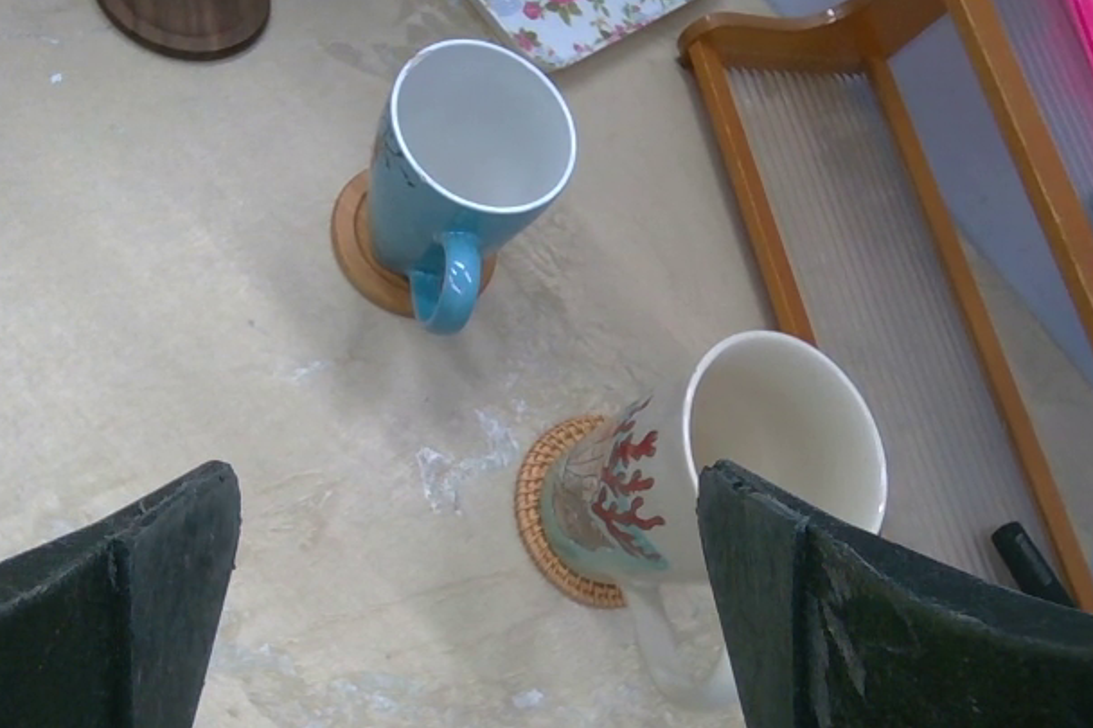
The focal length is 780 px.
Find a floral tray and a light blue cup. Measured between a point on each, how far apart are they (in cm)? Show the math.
Floral tray: pixel (570, 0), depth ≈ 50.9 cm
Light blue cup: pixel (475, 150), depth ≈ 36.3 cm
Offset across the image ≈ 15.8 cm
Depth offset = 50.9 − 36.3 = 14.6 cm
Distance = √(offset across the image² + depth offset²) = √(15.8² + 14.6²) = 21.5 cm
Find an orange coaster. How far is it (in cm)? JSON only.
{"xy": [374, 279], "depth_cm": 39.7}
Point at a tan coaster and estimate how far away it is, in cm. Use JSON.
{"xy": [597, 594], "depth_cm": 39.3}
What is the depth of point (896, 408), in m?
0.505
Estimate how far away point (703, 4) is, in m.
0.561
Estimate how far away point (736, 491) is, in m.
0.130
